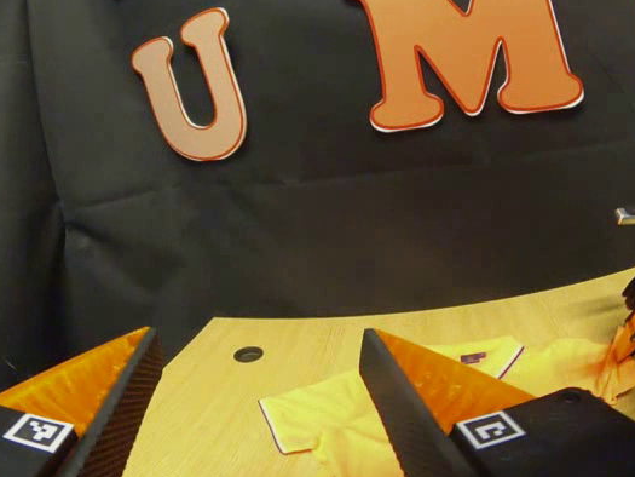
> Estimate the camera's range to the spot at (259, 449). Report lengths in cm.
44.4
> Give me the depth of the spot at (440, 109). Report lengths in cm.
58.1
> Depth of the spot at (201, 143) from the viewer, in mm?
683
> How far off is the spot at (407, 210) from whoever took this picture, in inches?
26.6
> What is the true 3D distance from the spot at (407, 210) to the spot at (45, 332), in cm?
82.0
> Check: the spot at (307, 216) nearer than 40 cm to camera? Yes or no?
no
